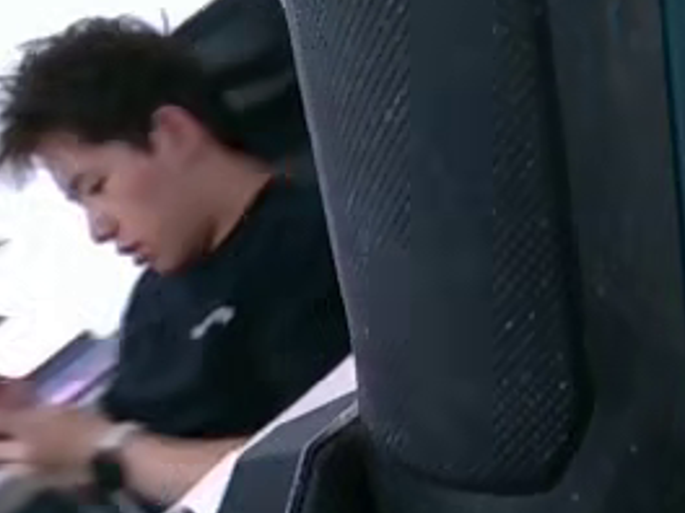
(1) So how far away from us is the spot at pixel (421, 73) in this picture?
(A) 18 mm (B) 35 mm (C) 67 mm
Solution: (C) 67 mm
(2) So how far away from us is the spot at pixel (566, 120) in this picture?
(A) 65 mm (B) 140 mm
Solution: (A) 65 mm
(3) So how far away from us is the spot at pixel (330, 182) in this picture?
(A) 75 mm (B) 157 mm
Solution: (A) 75 mm
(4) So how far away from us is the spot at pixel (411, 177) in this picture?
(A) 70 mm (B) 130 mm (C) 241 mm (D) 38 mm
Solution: (A) 70 mm
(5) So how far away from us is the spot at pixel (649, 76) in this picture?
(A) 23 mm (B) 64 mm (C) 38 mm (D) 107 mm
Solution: (B) 64 mm
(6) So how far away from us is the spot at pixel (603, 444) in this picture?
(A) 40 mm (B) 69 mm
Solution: (B) 69 mm
